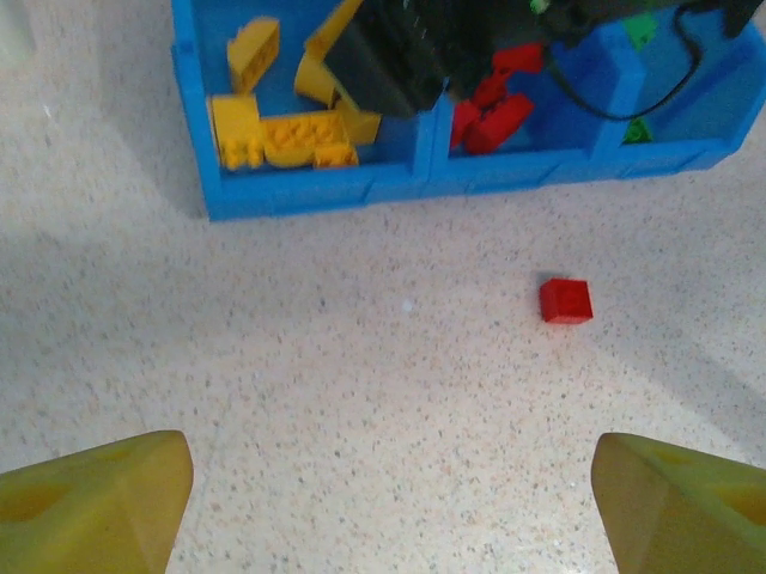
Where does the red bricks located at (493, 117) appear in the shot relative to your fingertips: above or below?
Above
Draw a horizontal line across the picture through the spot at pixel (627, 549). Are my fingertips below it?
No
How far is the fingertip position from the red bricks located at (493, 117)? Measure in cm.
About 35.8 centimeters
